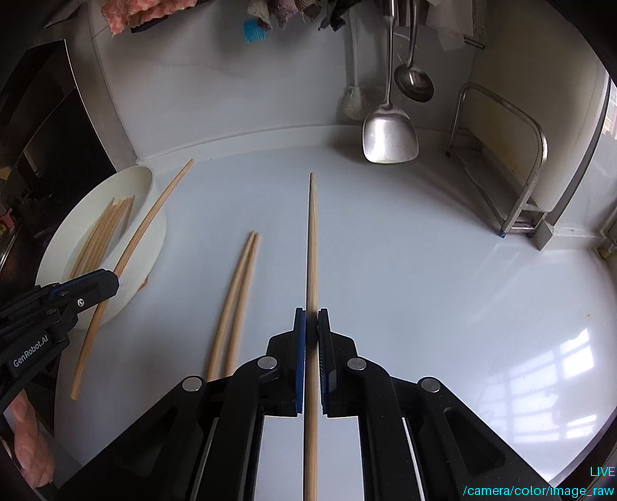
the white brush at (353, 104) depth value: 32.8 cm
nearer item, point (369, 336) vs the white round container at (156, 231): point (369, 336)
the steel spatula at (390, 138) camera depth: 30.9 cm
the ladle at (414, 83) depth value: 24.7 cm
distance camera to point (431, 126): 35.5 cm
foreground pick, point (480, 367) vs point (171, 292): point (480, 367)
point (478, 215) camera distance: 27.6 cm
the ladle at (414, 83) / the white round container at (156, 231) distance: 41.5 cm
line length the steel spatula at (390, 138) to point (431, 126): 14.1 cm
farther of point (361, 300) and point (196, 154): point (196, 154)
